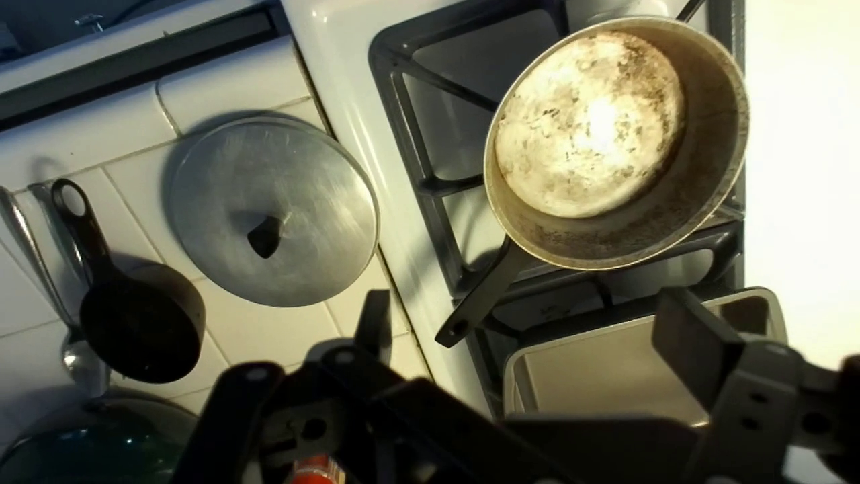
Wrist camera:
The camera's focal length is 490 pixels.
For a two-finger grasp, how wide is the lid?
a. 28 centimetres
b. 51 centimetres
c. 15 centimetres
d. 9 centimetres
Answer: c
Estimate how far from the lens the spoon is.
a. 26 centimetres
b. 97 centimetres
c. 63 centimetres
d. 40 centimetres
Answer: d
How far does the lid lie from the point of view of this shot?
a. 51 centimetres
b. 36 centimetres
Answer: b
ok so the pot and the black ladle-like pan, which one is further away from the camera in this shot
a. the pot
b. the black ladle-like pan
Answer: b
